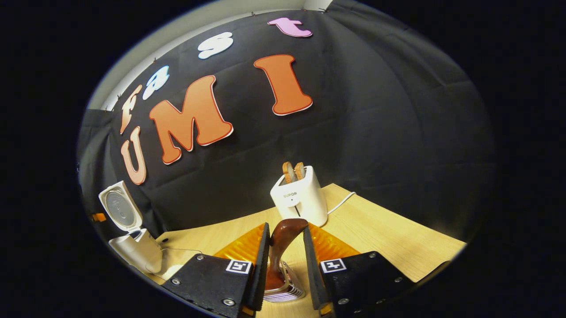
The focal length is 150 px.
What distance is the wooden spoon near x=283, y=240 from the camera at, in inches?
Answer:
About 5 inches
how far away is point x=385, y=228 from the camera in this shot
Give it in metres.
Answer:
About 0.24 metres
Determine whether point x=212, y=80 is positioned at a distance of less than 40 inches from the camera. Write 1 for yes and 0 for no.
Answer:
1
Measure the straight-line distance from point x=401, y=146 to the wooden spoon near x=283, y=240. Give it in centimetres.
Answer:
About 59 centimetres
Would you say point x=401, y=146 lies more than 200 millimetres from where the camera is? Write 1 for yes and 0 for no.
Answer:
1
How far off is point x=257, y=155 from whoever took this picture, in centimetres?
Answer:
About 52 centimetres
